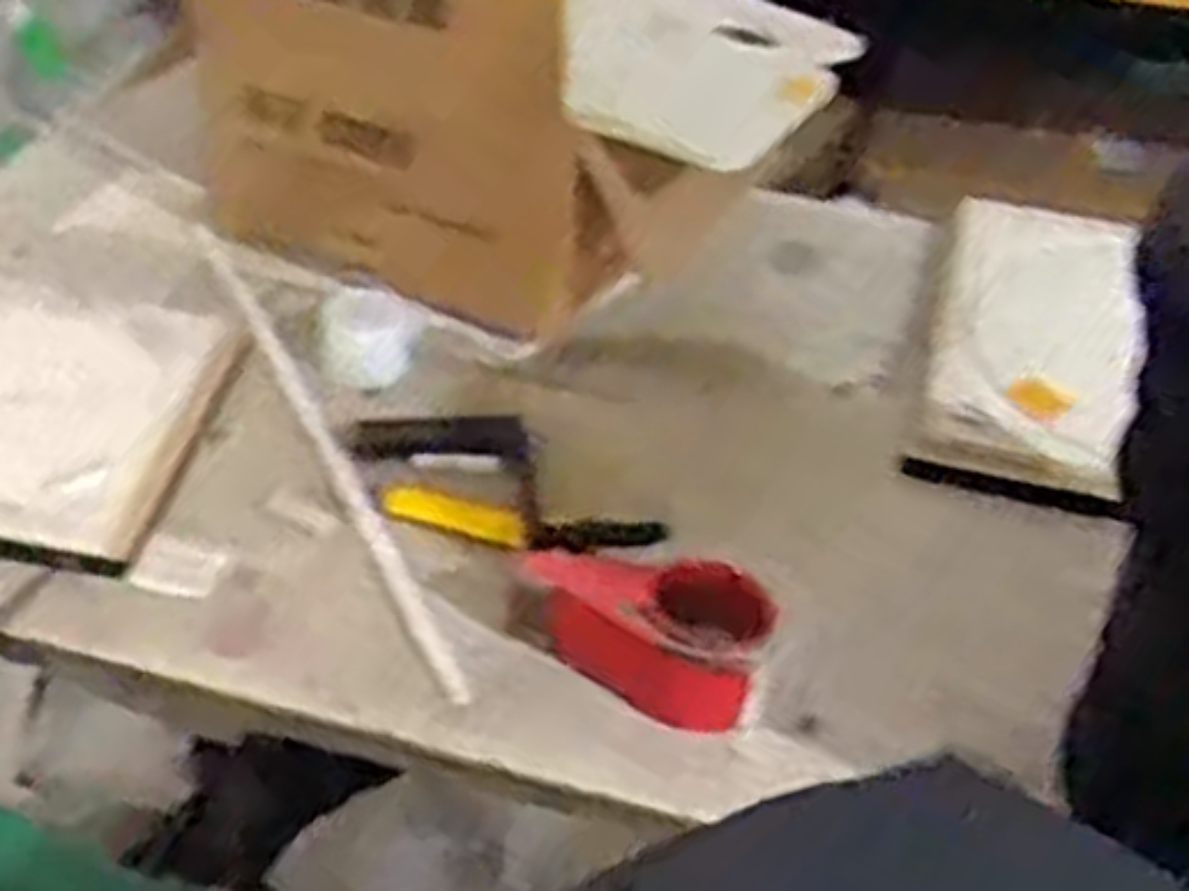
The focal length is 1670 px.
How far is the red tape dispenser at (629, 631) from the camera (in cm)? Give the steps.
Endpoints: (514, 603), (776, 623)
Real size ≈ 16.1 cm
Apparent size = sqrt((776 - 514)^2 + (623 - 603)^2) = 263 px
Distance from the camera = focal length * real size / apparent size = 1670 * 16.1 / 263 = 102.2 cm
